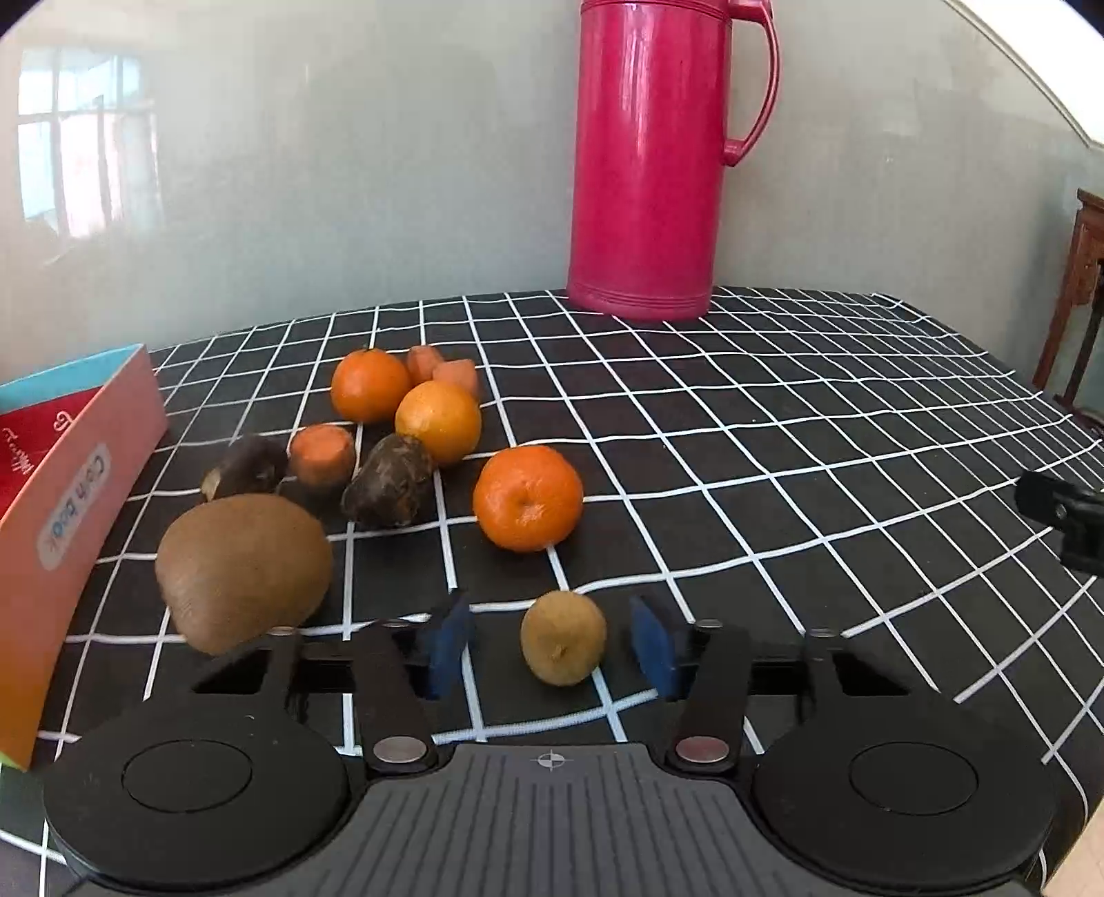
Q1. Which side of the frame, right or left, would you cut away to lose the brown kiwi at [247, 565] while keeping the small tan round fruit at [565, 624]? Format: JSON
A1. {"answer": "left"}

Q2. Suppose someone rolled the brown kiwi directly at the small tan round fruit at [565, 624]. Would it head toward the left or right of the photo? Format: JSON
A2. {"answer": "right"}

